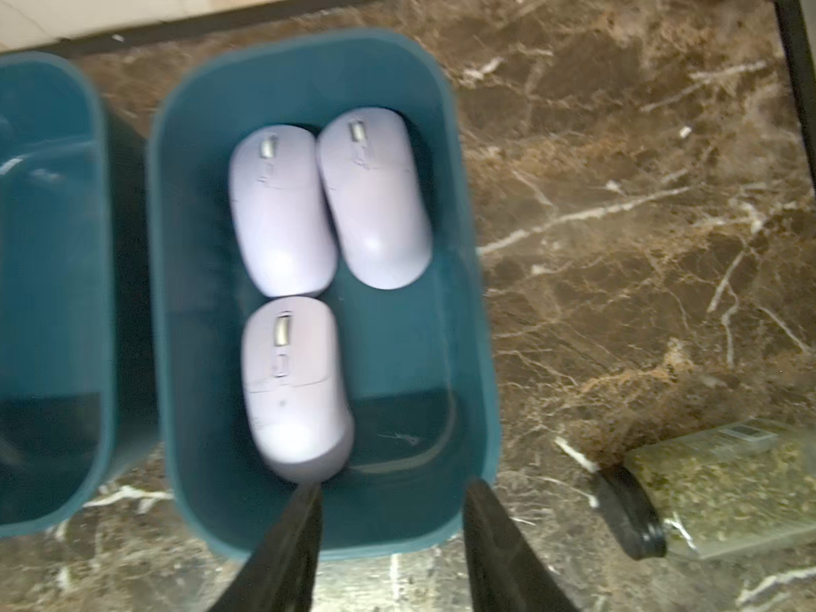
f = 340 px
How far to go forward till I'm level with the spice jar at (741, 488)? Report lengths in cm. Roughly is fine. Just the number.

6

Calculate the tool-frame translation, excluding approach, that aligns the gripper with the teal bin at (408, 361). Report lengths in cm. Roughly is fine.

1 to the right, 4 down

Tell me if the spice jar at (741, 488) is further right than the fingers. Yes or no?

Yes

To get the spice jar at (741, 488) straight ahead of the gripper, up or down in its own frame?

down

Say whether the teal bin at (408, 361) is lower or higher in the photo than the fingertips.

Higher

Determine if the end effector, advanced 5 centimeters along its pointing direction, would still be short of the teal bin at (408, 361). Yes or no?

Yes

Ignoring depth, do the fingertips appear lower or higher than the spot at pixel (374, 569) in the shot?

Higher

